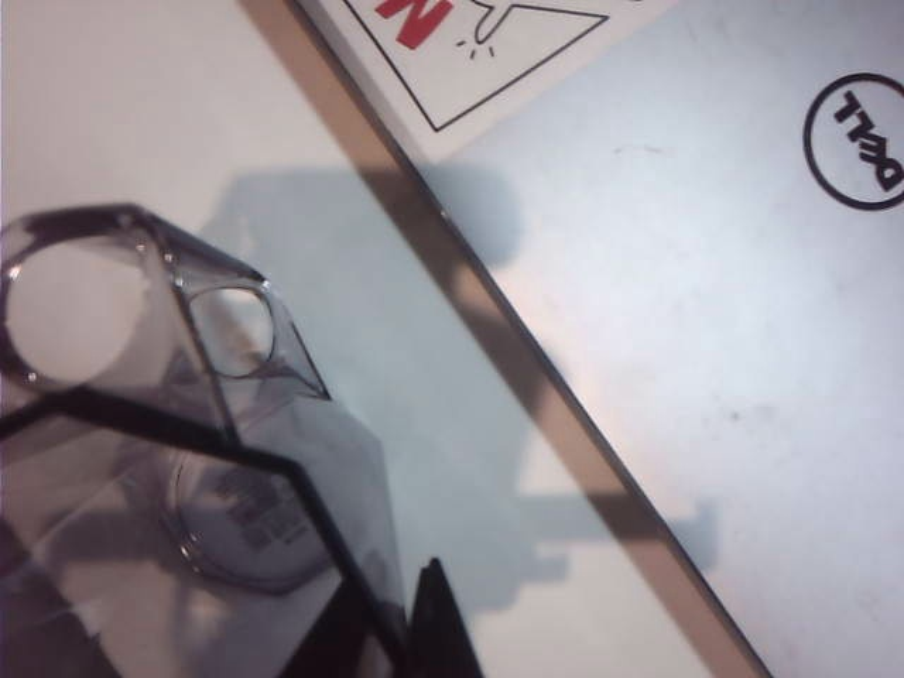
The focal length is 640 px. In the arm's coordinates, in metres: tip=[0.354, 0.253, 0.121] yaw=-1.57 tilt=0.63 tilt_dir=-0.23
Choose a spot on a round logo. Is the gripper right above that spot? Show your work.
Round logo: pixel (855, 119)
Where the gripper would land: (381, 481)
Error right in the picture ≈ 0.133 m
Error up in the picture ≈ 0.107 m
Picture right, in the arm's axes = (cos(yaw), sin(yaw)) = (cos(-1.57), sin(-1.57)) = (0.001, -1.000)
Picture up, in the arm's axes = (-sin(yaw), cos(yaw)) = (1.000, 0.001)
Move = error right * picture right + error up * picture up = 0.133 * (0.001, -1.000) + 0.107 * (1.000, 0.001) = (0.107, -0.133) m
Target = tip + move = (0.354, 0.253) + (0.107, -0.133) = (0.461, 0.120) m
Distance to move = sqrt(0.107^2 + (-0.133)^2) = 0.171 m
Lined up (within 0.02 m)? 0.171 >= 0.02, so no
